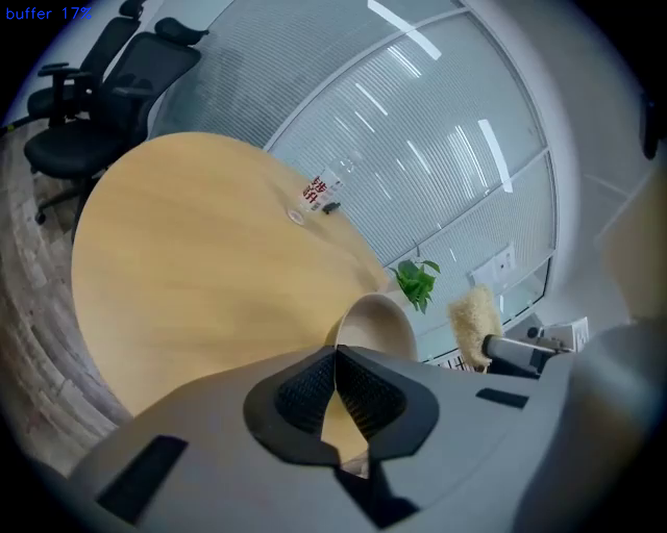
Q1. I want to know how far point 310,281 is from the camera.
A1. About 313mm.

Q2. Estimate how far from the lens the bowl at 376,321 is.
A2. About 160mm.

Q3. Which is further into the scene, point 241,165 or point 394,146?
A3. Point 394,146.

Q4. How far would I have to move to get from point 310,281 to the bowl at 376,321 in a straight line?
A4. About 181mm.

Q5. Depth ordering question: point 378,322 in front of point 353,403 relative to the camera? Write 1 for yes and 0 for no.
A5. 0

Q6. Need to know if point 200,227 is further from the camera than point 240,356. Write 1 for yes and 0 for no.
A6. 1

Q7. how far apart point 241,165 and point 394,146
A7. About 779mm.

